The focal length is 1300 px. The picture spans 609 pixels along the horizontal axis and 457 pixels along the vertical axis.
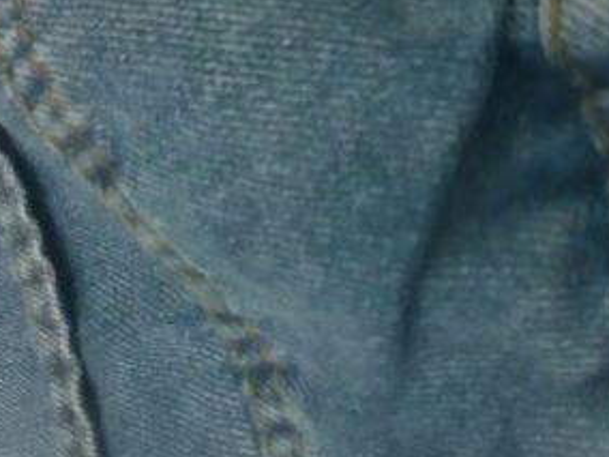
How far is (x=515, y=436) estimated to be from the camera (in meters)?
0.145

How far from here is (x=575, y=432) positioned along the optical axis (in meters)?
0.140

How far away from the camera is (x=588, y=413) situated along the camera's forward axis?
13.9 cm

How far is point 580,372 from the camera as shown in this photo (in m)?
0.139

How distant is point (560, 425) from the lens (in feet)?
0.463
